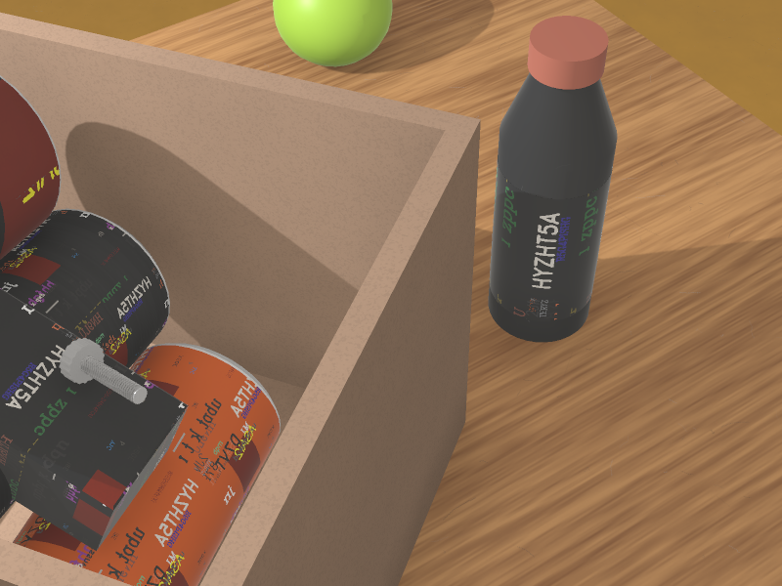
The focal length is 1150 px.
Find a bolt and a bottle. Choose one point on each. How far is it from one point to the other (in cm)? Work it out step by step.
Bolt: at (92, 365), depth ≈ 37.1 cm
Bottle: at (552, 184), depth ≈ 46.5 cm
Difference across the image ≈ 17.5 cm
Depth difference = 46.5 − 37.1 = 9.4 cm
Total distance = √(difference across the image² + depth difference²) = √(17.5² + 9.4²) = 19.9 cm
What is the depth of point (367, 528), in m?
0.38
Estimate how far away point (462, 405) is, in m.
0.49
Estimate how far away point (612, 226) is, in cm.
58.9
